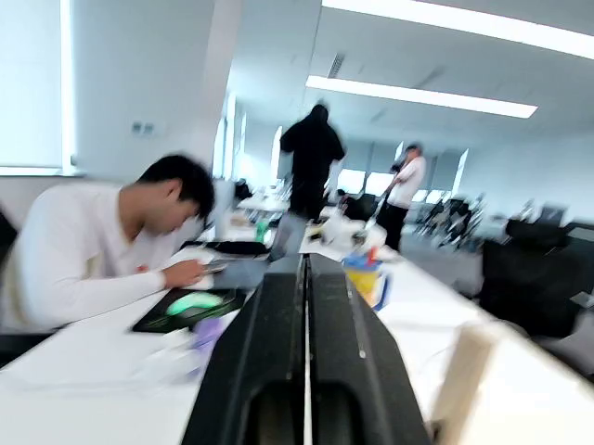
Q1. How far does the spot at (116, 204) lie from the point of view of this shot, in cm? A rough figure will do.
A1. Somewhere near 84cm.

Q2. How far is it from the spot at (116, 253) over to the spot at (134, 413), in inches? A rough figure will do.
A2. About 23in, straight-line.

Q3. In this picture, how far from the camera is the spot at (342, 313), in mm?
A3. It's 64mm away.

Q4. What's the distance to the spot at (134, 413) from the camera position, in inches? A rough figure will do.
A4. Estimated at 16in.

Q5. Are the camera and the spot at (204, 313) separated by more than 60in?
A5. no

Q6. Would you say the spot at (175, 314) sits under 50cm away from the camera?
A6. no

